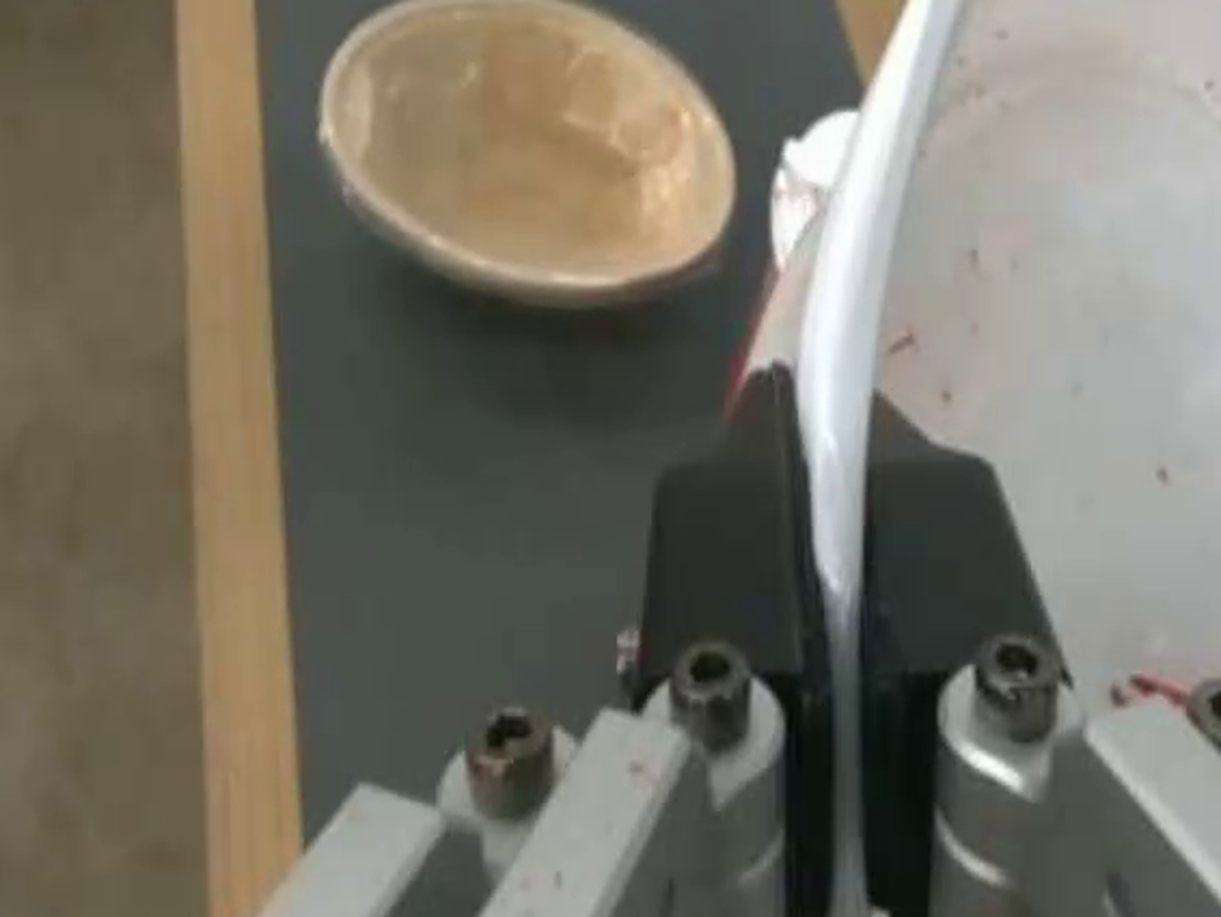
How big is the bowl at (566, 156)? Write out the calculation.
Physical size ≈ 21.8 cm
Edges: (324, 85), (732, 205)
Size in pixels = √((732 − 324)² + (205 − 85)²) = 425 px
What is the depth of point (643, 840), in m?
0.075
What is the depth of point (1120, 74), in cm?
19.5
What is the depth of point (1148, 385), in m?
0.201
